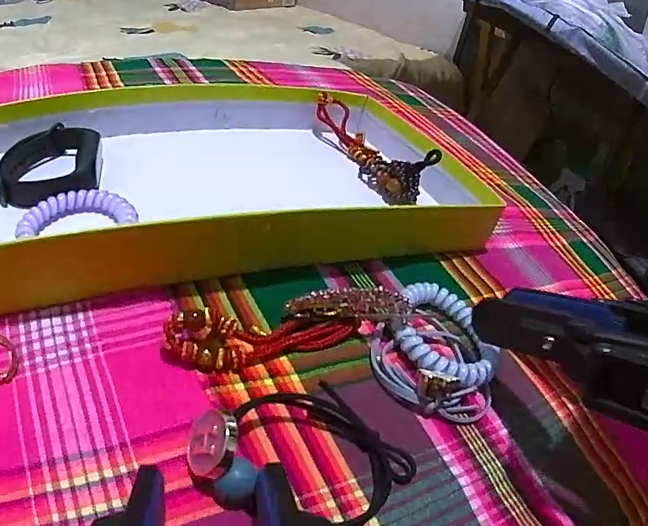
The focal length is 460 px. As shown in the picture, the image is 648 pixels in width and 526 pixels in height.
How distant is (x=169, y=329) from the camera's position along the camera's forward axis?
0.144m

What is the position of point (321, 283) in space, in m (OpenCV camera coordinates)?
(-0.001, 0.009, 0.202)

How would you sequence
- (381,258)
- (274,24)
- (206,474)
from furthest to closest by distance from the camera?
(274,24)
(381,258)
(206,474)

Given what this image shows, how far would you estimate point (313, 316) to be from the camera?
17.5cm

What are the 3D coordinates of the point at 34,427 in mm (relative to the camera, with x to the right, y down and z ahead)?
(-85, 47, 110)

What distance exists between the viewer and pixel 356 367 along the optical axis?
0.169m

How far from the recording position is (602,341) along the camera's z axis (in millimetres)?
131

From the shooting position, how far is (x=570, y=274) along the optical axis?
30.4 centimetres

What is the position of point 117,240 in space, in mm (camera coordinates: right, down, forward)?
(-68, -9, 144)

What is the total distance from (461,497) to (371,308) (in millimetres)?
80

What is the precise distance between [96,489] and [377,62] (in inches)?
42.10

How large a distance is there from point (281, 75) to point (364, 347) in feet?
1.172

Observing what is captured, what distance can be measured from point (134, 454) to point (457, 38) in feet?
4.725

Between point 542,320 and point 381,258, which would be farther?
point 381,258

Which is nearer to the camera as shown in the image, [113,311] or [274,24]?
[113,311]

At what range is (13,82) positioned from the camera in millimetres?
318

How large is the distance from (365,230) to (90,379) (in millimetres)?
129

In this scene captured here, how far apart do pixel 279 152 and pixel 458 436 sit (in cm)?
20.1

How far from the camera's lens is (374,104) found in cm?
33.7

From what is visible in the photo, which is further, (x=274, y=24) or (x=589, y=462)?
(x=274, y=24)

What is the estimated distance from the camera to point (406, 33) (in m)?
1.336

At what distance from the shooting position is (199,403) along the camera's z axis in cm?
13.6

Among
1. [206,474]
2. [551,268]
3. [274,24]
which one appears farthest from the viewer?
[274,24]
